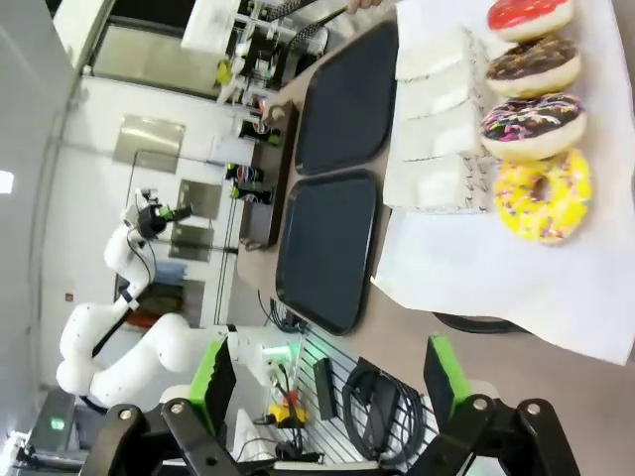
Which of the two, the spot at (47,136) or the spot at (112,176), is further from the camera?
the spot at (112,176)

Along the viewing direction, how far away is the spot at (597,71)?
0.21 meters

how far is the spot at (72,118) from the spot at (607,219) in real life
4.65 meters

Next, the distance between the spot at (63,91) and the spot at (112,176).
1.19 meters

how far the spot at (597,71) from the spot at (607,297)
0.18 meters

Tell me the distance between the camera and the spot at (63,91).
3.02 meters

